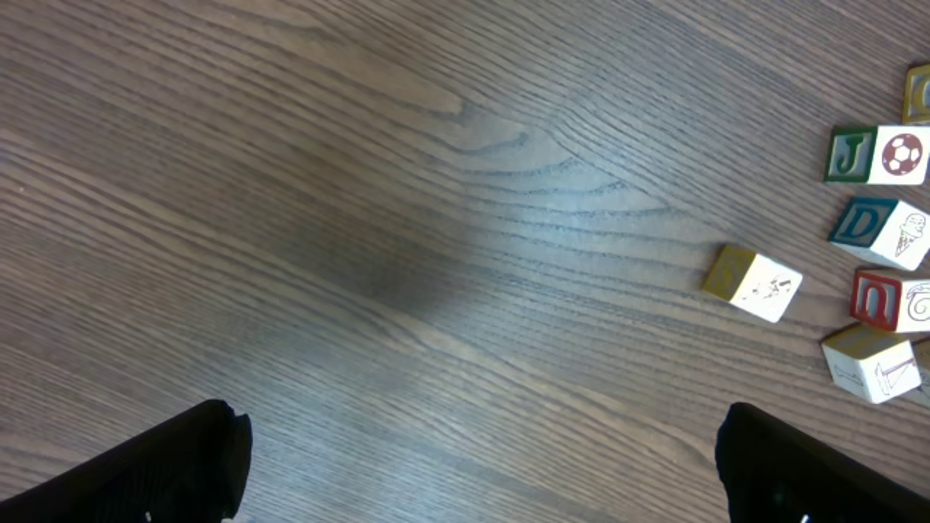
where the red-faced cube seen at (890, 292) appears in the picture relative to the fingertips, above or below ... above
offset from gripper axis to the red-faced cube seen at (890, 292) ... right: 24.0 centimeters and down: 5.9 centimeters
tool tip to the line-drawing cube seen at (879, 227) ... 27.8 centimeters
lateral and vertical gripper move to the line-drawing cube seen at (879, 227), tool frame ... right: 22.3 centimeters and down: 2.1 centimeters
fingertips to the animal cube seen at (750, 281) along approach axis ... 15.0 centimeters
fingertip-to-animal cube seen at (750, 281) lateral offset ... right: 15.2 centimeters
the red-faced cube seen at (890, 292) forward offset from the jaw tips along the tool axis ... 16.0 centimeters
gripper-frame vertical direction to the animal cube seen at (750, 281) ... down
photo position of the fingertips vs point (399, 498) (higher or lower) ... higher
